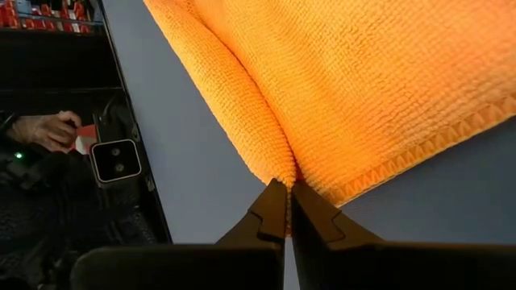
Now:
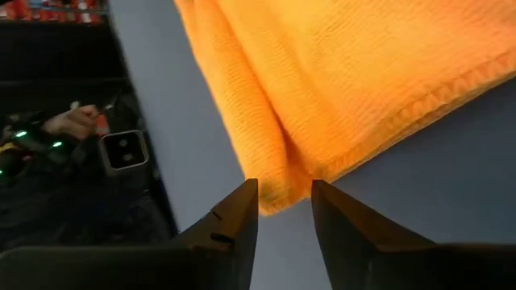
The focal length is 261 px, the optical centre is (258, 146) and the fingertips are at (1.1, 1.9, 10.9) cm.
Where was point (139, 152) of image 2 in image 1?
[133, 162]
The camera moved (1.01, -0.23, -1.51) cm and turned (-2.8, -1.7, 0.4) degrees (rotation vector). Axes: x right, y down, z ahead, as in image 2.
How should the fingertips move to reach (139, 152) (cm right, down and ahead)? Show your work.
Same point in image 1: (133, 162)
Lens distortion: small
Corrected for the turn = (133, 162) rotated by (2.8, 1.7, -0.4) degrees = (143, 150)
Shift in x = 143 - 139 = 4 px, too small to triangulate
Estimated depth: about 32.6 cm
Right of the camera = (x - centre x) * depth / focal length = (139 - 258) * 32.6 / 261 = -14.9 cm
Down from the camera = (y - centre y) * depth / focal length = (152 - 146) * 32.6 / 261 = 0.7 cm
Offset = (right, down, depth) - fingertips = (-14.9, 0.7, 32.6) - (1.1, 1.9, 10.9) = (-16.0, -1.2, 21.7) cm
Would the fingertips close on that exact spot? no
